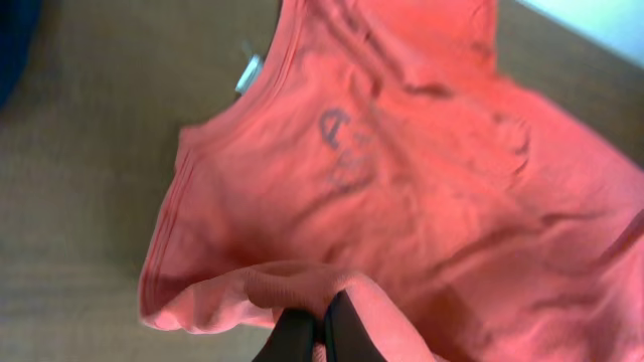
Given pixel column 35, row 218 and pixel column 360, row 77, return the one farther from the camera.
Pixel column 360, row 77.
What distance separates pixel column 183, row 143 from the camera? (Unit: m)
Approx. 0.251 m.
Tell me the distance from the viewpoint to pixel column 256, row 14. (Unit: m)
Approx. 0.291 m.
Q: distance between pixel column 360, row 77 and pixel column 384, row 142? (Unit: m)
Approx. 0.068 m.
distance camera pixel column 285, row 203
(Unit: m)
Approx. 0.278 m.
